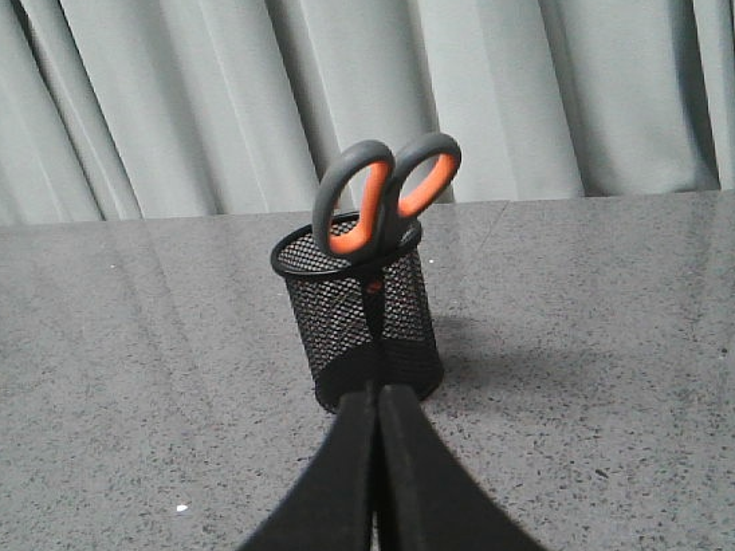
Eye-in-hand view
Can you tell if the point at (432, 298) is closer to the camera than the point at (614, 528)?
No
Tell me the distance from the camera to the point at (23, 189). [inches] Reply in plain English.
Along the camera's viewing axis, the point at (23, 189) is 36.8 in out.
How far back from the lens is the point at (570, 211)? [inches] Reply in plain English.
The point at (570, 211) sits 23.2 in from the camera.
Distance of the point at (11, 231) from the lens? [inches] Reply in plain English.
The point at (11, 231) appears at a camera distance of 37.8 in.
Which of the point at (61, 165) and the point at (35, 303) is the camera farther from? Reply in plain English.
Between the point at (61, 165) and the point at (35, 303), the more distant from the lens is the point at (61, 165).
Find the distance between the point at (23, 189) and the point at (35, 303). [inches] Reply in plain English.
Going straight from the point at (23, 189) to the point at (35, 303) covers 13.4 in.
how far is it the point at (570, 211) to the point at (432, 298)
[inches] Reply in plain English.
As the crow flies, the point at (570, 211) to the point at (432, 298) is 7.0 in.
